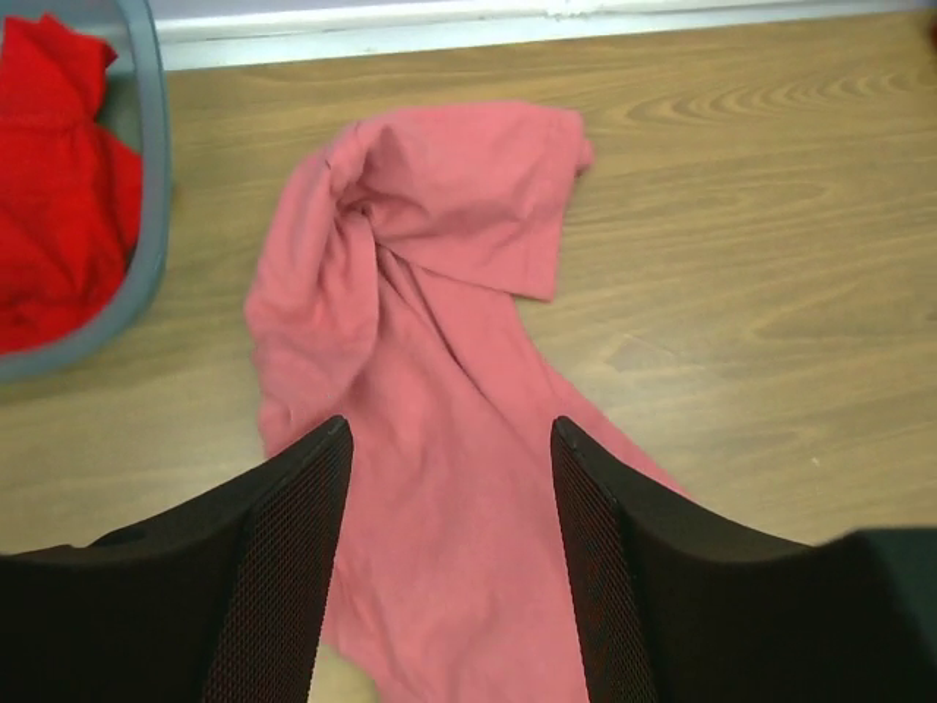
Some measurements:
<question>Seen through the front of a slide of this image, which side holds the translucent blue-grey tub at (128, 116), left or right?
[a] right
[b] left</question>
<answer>b</answer>
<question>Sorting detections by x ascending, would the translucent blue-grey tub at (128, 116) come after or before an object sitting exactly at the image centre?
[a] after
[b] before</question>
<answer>b</answer>
